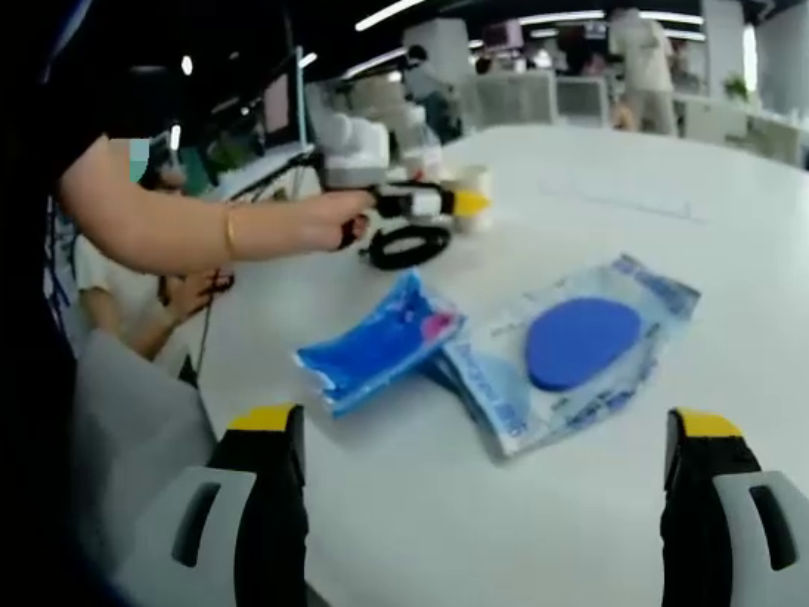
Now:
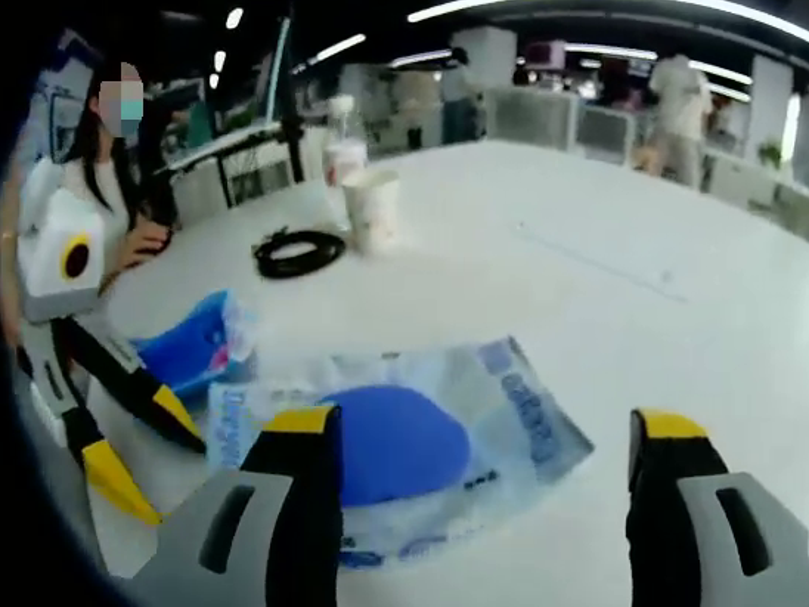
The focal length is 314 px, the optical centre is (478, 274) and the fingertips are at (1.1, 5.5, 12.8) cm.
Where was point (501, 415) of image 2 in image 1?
[644, 294]
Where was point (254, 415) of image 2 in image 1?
[485, 354]
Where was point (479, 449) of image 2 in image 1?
[643, 315]
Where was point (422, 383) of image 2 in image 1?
[589, 292]
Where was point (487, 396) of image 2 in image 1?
[631, 286]
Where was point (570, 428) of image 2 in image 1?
[684, 288]
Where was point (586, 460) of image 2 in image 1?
[698, 303]
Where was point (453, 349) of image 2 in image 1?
[598, 268]
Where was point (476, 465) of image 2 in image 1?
[645, 324]
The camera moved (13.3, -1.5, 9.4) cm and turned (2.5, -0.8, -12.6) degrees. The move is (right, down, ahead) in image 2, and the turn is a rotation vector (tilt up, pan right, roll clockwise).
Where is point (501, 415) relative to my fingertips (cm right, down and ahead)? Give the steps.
Same point in image 1: (644, 294)
Lens distortion: too large to triangulate
Depth ≈ 15.9 cm
Right of the camera ≈ 1.3 cm
Down from the camera ≈ 7.7 cm
From the fingertips = (right, down, depth) − fingertips = (1.3, 7.7, 15.9) − (1.1, 5.5, 12.8) = (0.2, 2.2, 3.1) cm
Between the fingers? no
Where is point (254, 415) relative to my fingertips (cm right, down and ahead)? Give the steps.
Same point in image 1: (485, 354)
Lens distortion: too large to triangulate
Depth ≈ 14.5 cm
Right of the camera ≈ -14.1 cm
Down from the camera ≈ 8.9 cm
From the fingertips = (right, down, depth) − fingertips = (-14.1, 8.9, 14.5) − (1.1, 5.5, 12.8) = (-15.2, 3.4, 1.7) cm
Between the fingers? no
